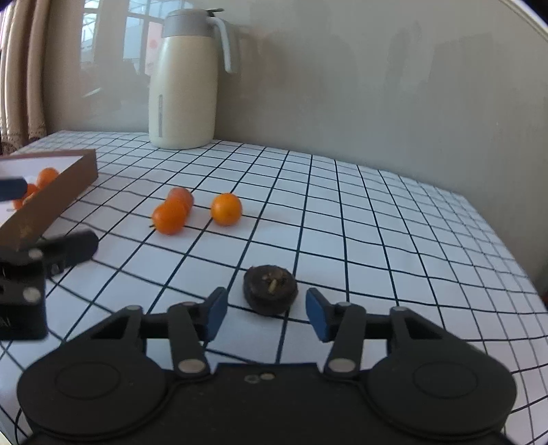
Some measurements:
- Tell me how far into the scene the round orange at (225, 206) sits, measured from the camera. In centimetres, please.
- Approximately 24.8 centimetres.
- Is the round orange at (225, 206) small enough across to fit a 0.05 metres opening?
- Yes.
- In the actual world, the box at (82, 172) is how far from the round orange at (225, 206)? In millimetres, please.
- Estimated: 222 millimetres.
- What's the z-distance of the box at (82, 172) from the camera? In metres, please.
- Roughly 0.275 metres from the viewpoint.
